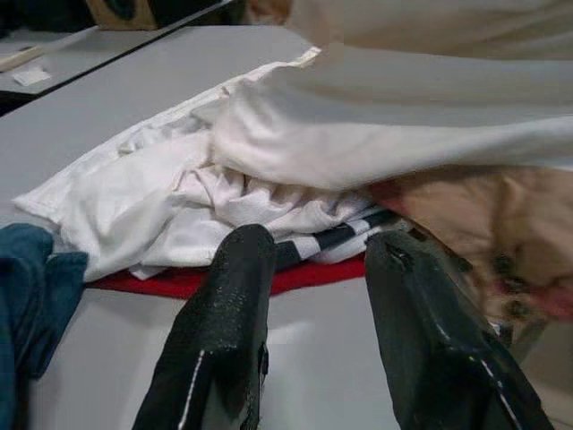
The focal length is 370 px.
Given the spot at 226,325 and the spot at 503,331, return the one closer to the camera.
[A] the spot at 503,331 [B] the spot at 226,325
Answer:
B
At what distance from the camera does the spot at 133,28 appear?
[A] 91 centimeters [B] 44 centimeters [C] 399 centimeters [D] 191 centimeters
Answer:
A
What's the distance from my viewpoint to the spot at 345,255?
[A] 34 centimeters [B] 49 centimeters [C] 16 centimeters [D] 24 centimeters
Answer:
D
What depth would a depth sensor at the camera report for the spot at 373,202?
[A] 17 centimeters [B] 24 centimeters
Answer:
B
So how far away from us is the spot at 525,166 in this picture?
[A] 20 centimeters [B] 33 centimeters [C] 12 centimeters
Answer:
A
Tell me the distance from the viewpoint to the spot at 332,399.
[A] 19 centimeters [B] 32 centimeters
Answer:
A
